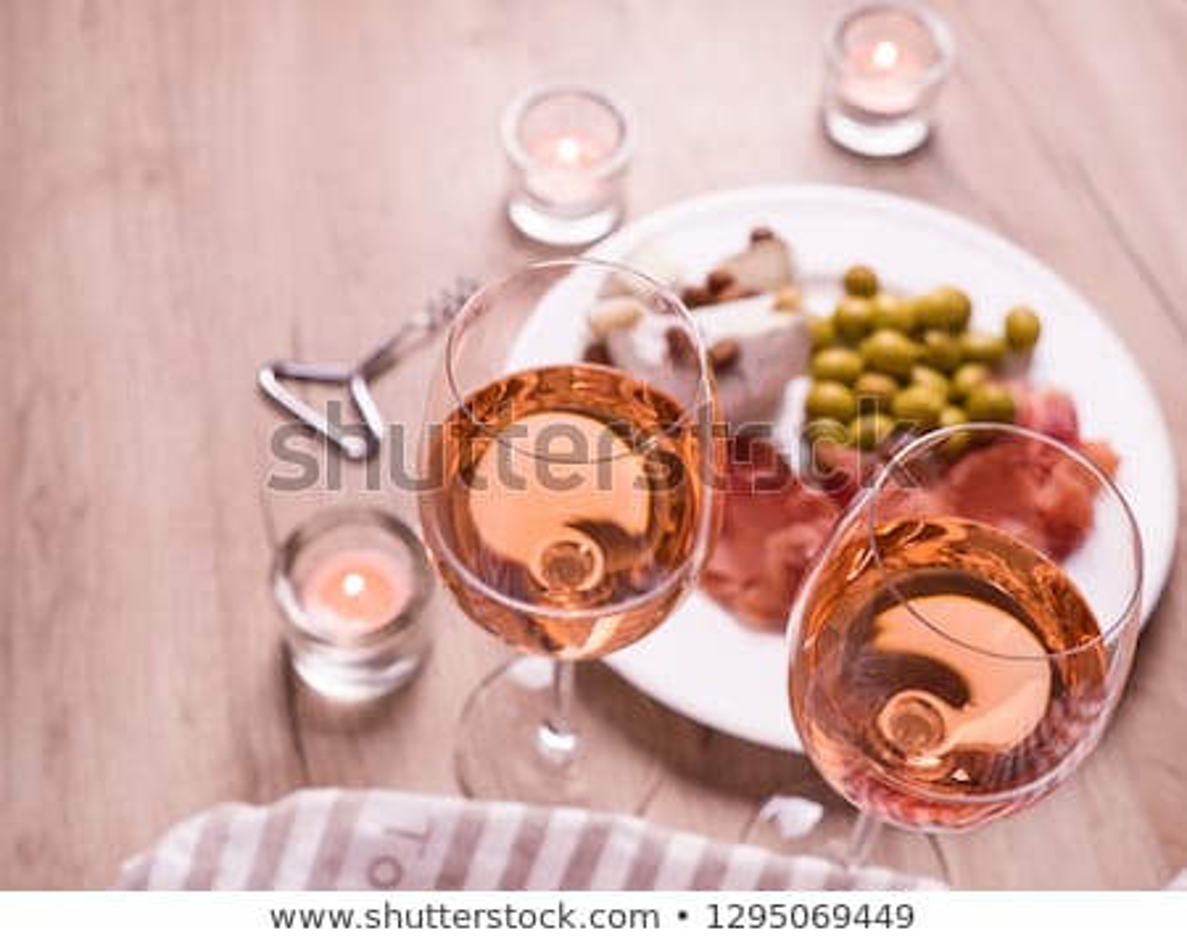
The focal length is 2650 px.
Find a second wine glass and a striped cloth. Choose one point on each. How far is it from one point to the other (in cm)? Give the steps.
Second wine glass: pixel (563, 502), depth ≈ 87.5 cm
Striped cloth: pixel (460, 847), depth ≈ 95.8 cm
Offset across the image ≈ 13.2 cm
Depth offset = 95.8 − 87.5 = 8.3 cm
Distance = √(offset across the image² + depth offset²) = √(13.2² + 8.3²) = 15.6 cm
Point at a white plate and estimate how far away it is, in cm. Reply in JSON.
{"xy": [906, 262], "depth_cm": 111.7}
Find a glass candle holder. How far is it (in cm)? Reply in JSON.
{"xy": [354, 602], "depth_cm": 101.3}
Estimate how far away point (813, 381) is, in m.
1.08
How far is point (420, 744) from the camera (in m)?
1.00
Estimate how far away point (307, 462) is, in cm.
106.0
